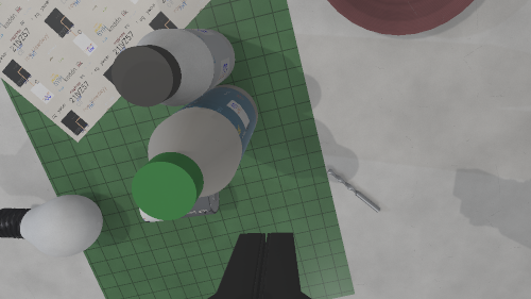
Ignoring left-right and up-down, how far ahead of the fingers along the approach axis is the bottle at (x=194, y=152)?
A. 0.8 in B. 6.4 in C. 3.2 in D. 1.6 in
C
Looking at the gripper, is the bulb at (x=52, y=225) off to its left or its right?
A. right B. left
B
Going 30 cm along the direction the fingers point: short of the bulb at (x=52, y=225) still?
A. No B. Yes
A
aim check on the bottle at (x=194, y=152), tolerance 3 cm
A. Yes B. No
B
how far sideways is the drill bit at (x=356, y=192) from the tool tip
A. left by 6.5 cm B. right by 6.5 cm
B
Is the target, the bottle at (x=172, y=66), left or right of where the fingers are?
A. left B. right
A
